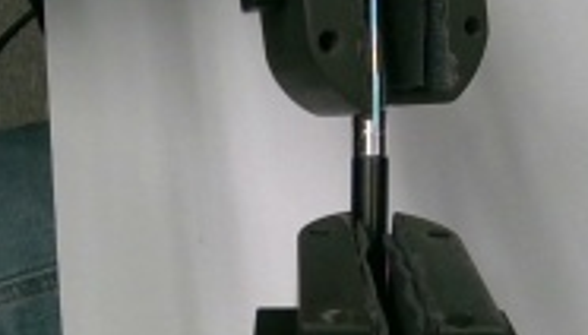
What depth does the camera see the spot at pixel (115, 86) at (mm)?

251

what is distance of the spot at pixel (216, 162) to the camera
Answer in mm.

232

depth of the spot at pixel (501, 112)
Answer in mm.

239

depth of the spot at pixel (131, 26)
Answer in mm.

265

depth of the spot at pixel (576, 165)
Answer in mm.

226

